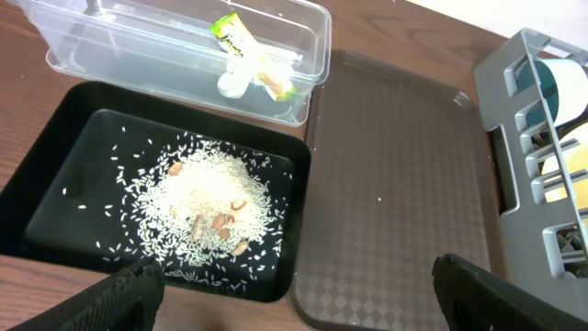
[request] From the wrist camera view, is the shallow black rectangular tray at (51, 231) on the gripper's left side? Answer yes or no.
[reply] Yes
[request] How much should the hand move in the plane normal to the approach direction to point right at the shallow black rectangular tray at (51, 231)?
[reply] Left: 23.7 cm; down: 11.1 cm
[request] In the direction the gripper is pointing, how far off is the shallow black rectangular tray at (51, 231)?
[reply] 15.9 cm
